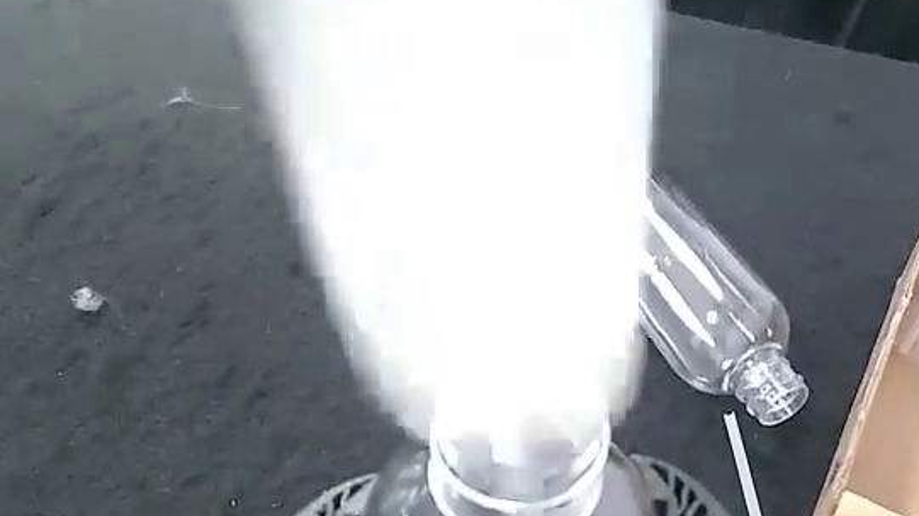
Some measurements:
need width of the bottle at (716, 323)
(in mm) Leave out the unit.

39

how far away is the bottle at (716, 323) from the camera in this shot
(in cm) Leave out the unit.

24.9

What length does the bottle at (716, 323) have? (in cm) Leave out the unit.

7.6

